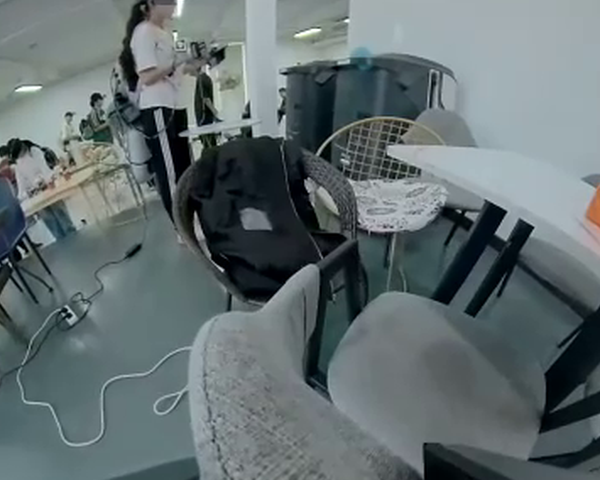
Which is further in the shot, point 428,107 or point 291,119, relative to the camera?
point 291,119

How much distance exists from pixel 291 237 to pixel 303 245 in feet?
0.157

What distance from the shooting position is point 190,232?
0.667 meters

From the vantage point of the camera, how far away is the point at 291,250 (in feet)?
2.305

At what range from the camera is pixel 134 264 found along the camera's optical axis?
163.3cm

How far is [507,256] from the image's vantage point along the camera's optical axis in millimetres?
723

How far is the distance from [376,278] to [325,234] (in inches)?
23.48

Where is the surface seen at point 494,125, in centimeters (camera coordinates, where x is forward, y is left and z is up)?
(132.2, -113.7, 78.7)

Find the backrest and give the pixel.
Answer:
(305,474)

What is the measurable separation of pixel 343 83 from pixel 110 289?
1.877 meters

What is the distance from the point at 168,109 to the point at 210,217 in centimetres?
108.6

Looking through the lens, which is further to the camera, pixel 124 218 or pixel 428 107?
pixel 124 218

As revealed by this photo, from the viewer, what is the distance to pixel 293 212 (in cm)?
84.8

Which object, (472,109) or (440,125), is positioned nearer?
(440,125)

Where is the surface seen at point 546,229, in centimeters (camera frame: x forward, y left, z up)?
(25.1, -31.8, 3.8)

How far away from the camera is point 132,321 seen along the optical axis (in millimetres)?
1163

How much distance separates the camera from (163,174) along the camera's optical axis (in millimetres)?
1518

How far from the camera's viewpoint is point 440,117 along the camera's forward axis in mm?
1243
